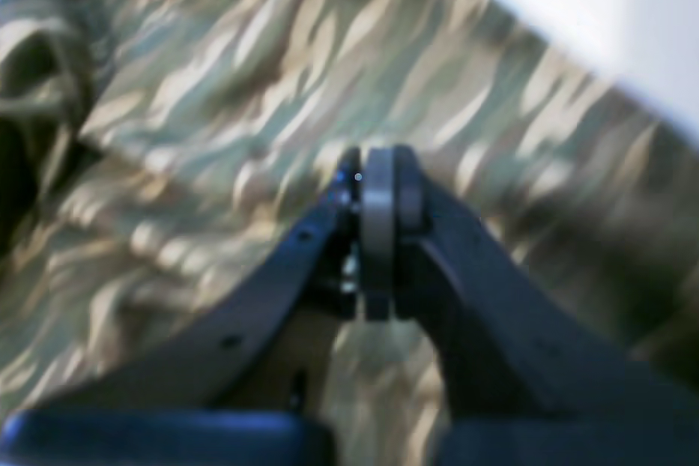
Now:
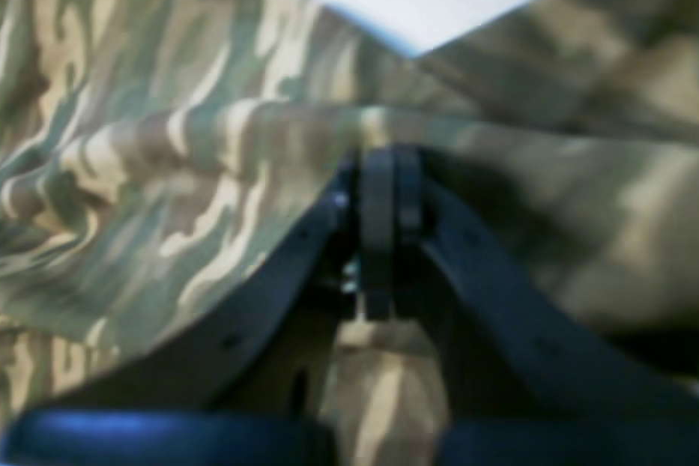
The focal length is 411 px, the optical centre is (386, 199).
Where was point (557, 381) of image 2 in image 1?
on the gripper
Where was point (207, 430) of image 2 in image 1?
on the gripper
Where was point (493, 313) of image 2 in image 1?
on the gripper
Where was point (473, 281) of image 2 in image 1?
on the gripper
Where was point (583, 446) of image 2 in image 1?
on the gripper
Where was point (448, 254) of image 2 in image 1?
on the gripper
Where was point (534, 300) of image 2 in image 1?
on the gripper
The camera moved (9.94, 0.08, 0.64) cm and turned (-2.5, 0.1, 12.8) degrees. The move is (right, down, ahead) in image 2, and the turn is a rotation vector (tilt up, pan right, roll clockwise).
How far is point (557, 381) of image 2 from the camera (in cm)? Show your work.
In image 1: it moves with the camera, so can't triangulate
Depth by eye ≈ 5.2 cm
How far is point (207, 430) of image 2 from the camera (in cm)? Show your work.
In image 1: it moves with the camera, so can't triangulate
Depth by eye ≈ 3.7 cm
